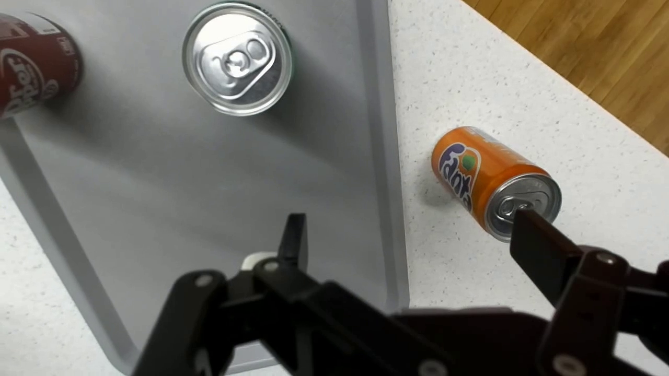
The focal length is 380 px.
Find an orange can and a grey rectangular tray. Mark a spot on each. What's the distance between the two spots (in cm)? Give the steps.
Orange can: pixel (498, 183), depth ≈ 24.9 cm
Grey rectangular tray: pixel (159, 184), depth ≈ 32.0 cm
Offset across the image ≈ 25.4 cm
Depth offset = 32.0 - 24.9 = 7.1 cm
Total distance = √(offset across the image² + depth offset²) = √(25.4² + 7.1²) = 26.4 cm
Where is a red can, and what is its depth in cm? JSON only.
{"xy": [40, 58], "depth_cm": 22.6}
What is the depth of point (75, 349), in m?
0.385
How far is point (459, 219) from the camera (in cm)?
37.9
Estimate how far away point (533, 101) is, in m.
0.335
